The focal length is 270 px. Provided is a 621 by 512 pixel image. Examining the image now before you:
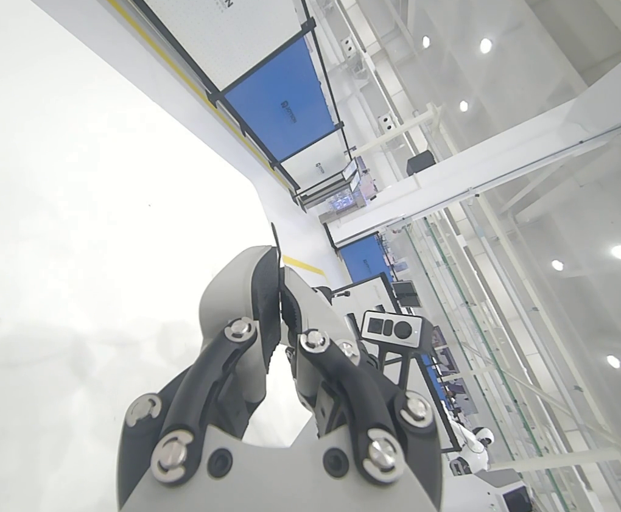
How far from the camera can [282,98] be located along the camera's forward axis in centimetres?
204.3

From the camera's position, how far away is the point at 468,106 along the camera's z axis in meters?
4.027

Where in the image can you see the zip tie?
(273,235)

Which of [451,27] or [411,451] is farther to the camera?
[451,27]

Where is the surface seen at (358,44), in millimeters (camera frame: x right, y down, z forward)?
(692, -3275, 4327)

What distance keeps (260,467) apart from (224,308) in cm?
5.1

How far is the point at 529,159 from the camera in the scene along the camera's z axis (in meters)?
2.938

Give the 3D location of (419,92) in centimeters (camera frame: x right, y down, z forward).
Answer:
(163.9, -256.2, 453.0)

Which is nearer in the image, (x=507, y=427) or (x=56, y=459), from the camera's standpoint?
(x=56, y=459)

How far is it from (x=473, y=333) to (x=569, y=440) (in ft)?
5.781

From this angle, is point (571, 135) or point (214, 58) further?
point (571, 135)

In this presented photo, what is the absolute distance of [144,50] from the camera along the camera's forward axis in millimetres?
1339

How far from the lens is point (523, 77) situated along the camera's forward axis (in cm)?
323.2

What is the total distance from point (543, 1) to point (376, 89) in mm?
1951

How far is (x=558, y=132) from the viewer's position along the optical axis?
2837mm

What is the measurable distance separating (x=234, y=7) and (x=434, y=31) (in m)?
3.808

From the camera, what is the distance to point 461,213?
4789 mm

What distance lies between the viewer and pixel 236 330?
0.088 meters
